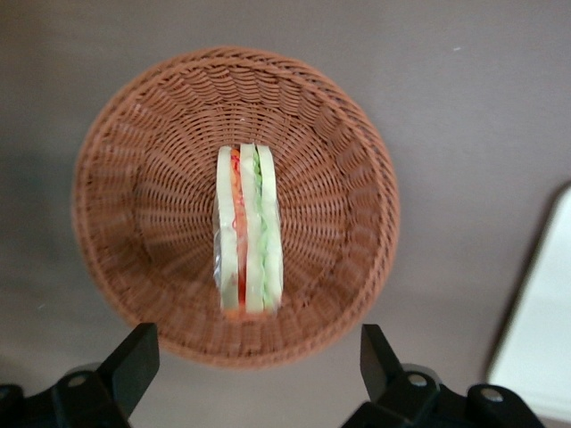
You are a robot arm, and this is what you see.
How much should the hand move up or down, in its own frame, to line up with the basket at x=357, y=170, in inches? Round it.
The up/down move of the end effector in its own frame that lines it up with the basket at x=357, y=170 is 3 in up.
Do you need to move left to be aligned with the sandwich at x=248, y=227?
Yep
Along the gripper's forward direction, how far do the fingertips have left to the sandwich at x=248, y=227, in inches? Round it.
Around 4 in forward.
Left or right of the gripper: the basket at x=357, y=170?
Confirmed: right.
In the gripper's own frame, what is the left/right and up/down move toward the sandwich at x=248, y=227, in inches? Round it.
It's 1 in left and 1 in up in the gripper's frame.
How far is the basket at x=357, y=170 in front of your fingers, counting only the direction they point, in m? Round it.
0.16 m or so.
